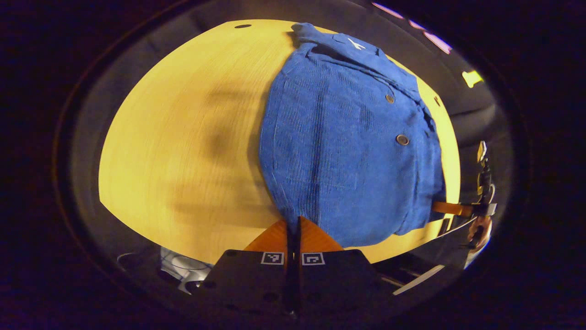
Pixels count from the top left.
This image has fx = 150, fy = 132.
range to the worktop at pixel column 183, row 137:
15.5 cm
depth reading for the blue garment at pixel column 348, row 151:
16.1 cm
the point at column 307, row 99 camera range:
16.4 cm
distance from camera to the point at column 284, row 122:
15.9 cm
lens-to-point at column 268, row 233 distance:
10.7 cm
camera depth of the point at column 323, row 196:
14.7 cm
